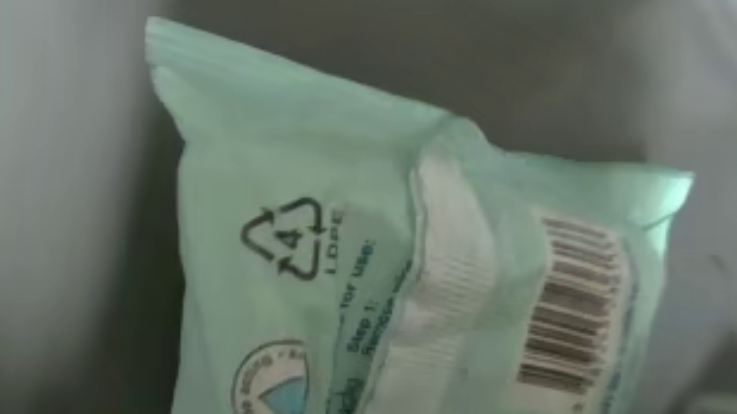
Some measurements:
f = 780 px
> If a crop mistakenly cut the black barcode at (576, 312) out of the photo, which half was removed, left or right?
Right
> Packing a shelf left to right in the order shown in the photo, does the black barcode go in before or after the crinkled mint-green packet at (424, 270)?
After
